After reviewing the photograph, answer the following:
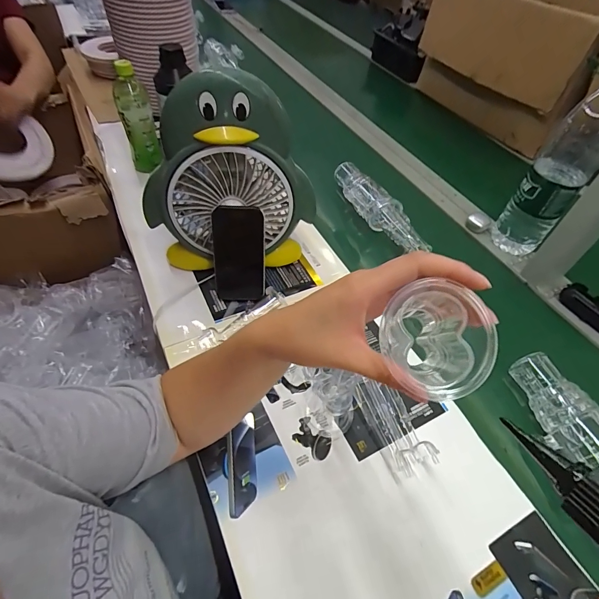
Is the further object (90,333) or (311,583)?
(90,333)

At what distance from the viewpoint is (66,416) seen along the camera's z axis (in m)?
0.285

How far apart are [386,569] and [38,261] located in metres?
0.779

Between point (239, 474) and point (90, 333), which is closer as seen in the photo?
point (239, 474)

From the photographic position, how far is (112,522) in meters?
0.297

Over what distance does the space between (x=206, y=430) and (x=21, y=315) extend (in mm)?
486

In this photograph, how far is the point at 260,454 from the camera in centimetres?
44.2

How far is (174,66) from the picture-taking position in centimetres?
69.7

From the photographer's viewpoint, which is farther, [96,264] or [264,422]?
[96,264]

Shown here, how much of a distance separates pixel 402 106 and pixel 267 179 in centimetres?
103.5

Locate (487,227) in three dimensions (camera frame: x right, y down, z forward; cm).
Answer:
(39.6, -15.2, 75.9)

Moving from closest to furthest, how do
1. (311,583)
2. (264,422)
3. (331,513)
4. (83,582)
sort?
(83,582), (311,583), (331,513), (264,422)

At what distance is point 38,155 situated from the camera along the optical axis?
81.3 centimetres

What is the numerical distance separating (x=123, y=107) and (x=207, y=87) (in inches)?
14.41

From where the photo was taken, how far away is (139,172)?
31.93 inches

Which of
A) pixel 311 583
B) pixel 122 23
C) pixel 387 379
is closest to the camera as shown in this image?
pixel 387 379

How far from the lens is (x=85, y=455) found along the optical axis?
290 millimetres

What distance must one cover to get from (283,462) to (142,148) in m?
0.698

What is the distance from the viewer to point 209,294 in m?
0.596

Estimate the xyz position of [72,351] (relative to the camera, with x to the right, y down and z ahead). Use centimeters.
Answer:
(-41.9, 9.6, 66.4)

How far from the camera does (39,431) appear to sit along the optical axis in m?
0.264

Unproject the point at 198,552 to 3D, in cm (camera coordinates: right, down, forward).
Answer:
(-14.2, 35.7, 50.7)

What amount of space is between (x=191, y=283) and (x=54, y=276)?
346 millimetres
